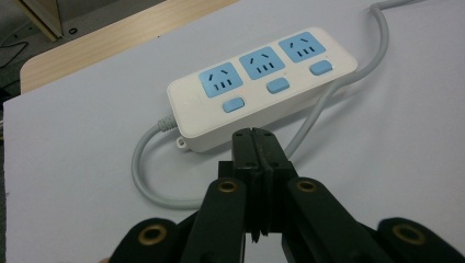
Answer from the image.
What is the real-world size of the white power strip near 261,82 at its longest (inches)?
Best guess, 6.5 in.
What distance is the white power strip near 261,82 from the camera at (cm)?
Maybe 20.9 cm.
